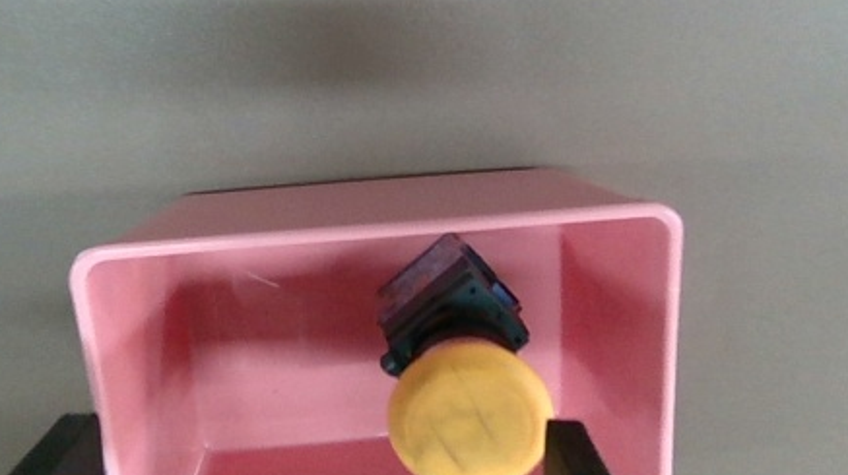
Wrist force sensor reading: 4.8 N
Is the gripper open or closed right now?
The gripper is open, with its two dark fingers spread wide apart.

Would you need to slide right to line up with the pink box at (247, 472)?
no

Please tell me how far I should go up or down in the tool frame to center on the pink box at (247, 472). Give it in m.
down: 0.055

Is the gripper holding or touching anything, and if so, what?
It doesn't appear to be gripping anything, though whether its fingertips touch anything is hard to tell.

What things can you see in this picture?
Pink bin, yellow-topped black device, dark gripper fingers, grey surface

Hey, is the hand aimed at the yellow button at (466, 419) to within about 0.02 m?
no

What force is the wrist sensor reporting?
The wrist force sensor is reporting 4.8 N.

